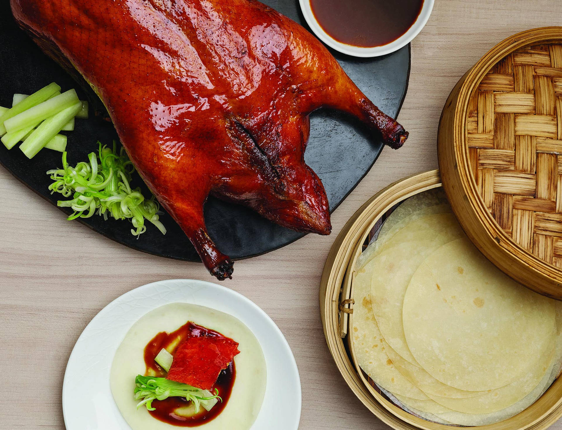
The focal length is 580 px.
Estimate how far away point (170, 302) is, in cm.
51.2
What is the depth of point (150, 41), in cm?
41.2
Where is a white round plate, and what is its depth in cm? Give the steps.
Pixel: (148, 298)
Edge pixels: (69, 360), (290, 350)
Size in the image = √((290 - 69)² + (360 - 350)²) = 221 px
Physical size ≈ 19.4 cm
Depth = focal length · physical size / size in the image = 580 · 19.4 / 221 = 50.9 cm
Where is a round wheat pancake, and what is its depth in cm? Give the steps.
Pixel: (474, 320)
Edge pixels: (411, 277), (534, 362)
Size in the image = √((534 - 411)² + (362 - 277)²) = 150 px
Physical size ≈ 12.6 cm
Depth = focal length · physical size / size in the image = 580 · 12.6 / 150 = 48.7 cm
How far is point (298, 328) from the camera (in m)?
0.53
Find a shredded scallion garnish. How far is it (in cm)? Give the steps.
Pixel: (105, 189)
Edge pixels: (49, 170), (164, 228)
Size in the image = √((164 - 49)² + (228 - 170)²) = 129 px
Physical size ≈ 10.7 cm
Depth = focal length · physical size / size in the image = 580 · 10.7 / 129 = 48.1 cm
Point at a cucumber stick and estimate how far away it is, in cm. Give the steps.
Pixel: (42, 110)
Edge pixels: (4, 126), (77, 96)
Size in the image = √((77 - 4)² + (126 - 96)²) = 79 px
Physical size ≈ 6.6 cm
Depth = focal length · physical size / size in the image = 580 · 6.6 / 79 = 48.5 cm
